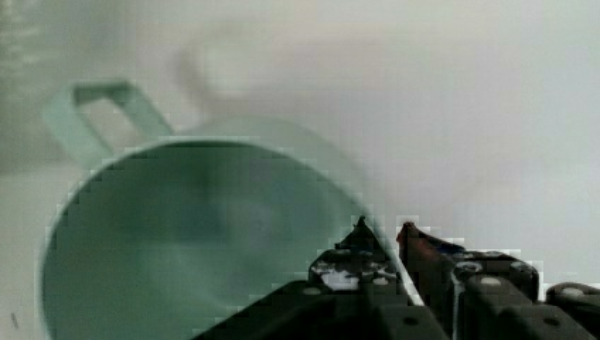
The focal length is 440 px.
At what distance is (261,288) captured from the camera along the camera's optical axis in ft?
0.698

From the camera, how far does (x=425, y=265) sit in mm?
143

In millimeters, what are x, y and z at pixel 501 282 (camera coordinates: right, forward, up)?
(51, 114, -31)

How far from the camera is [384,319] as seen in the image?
8.5 cm

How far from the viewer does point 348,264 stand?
5.00 inches

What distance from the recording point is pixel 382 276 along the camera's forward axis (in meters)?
0.118

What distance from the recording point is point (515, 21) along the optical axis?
0.699 feet

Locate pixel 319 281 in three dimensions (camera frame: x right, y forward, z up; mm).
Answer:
(3, 117, -31)

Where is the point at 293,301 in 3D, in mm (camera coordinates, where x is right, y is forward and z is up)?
(-3, 103, -32)

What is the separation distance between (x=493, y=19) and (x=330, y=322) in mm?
175

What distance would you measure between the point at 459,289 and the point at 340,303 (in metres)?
0.037

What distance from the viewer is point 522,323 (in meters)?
0.089

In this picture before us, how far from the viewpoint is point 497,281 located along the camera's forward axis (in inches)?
4.54

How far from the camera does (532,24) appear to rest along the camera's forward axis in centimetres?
21.3
